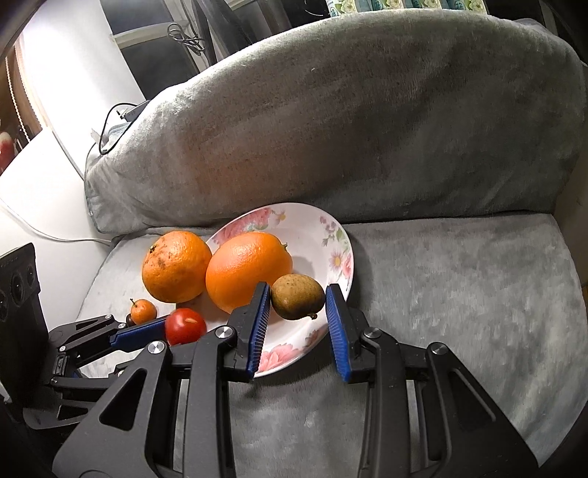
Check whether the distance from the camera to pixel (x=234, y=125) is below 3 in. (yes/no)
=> no
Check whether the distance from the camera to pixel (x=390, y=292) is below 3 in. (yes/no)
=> no
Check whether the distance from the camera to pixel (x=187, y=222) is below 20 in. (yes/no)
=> yes
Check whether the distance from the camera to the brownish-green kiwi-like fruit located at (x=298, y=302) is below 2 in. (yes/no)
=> no
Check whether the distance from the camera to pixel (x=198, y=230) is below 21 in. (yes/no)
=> yes
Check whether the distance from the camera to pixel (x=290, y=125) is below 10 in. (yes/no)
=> yes
